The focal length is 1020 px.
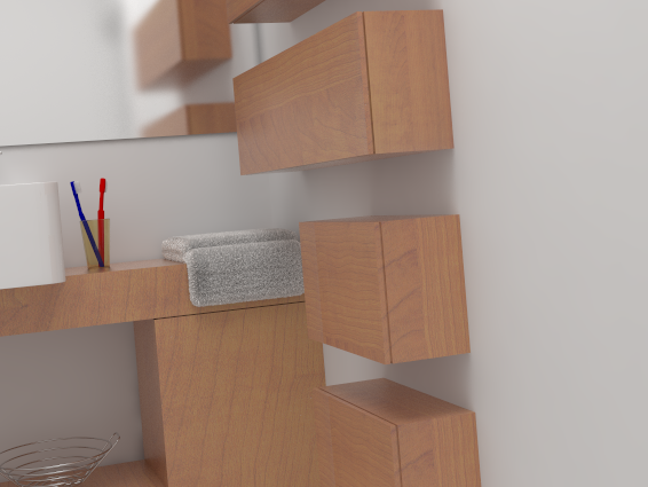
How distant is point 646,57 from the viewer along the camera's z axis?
127cm

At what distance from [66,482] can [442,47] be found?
54.8 inches

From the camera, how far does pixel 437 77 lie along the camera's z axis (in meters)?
1.77

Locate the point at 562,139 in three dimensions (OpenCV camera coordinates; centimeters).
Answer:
(34, -15, 146)

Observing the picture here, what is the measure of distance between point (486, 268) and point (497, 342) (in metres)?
0.12

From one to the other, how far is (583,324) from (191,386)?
4.06 ft

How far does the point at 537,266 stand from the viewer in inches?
61.5

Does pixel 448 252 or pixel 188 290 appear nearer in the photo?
pixel 448 252

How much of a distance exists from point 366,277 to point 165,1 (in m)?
1.32

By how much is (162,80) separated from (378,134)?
119cm

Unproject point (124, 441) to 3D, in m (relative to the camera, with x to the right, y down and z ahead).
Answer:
(-0.54, 0.54, 2.77)

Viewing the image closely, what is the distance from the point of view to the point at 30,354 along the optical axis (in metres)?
2.68

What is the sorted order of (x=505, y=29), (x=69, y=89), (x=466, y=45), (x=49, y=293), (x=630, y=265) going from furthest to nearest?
(x=69, y=89) → (x=49, y=293) → (x=466, y=45) → (x=505, y=29) → (x=630, y=265)

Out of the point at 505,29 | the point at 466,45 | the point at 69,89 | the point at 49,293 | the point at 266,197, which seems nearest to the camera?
the point at 505,29

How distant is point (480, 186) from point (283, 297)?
3.00 ft

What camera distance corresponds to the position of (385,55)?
1738 millimetres

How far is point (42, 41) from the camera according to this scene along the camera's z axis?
266cm

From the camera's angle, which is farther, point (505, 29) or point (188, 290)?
point (188, 290)

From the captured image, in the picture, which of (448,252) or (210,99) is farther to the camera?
(210,99)

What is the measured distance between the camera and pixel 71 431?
272 cm

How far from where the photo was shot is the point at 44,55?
2665mm

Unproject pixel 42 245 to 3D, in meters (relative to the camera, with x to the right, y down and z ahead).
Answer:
(-0.60, 0.00, 2.16)

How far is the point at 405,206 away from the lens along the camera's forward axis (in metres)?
2.01
